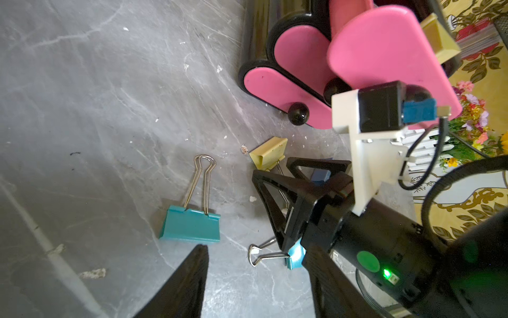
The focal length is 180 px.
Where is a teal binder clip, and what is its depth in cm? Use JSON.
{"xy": [189, 225], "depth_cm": 16.1}
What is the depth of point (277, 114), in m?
0.280
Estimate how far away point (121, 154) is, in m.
0.154
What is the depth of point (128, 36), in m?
0.177
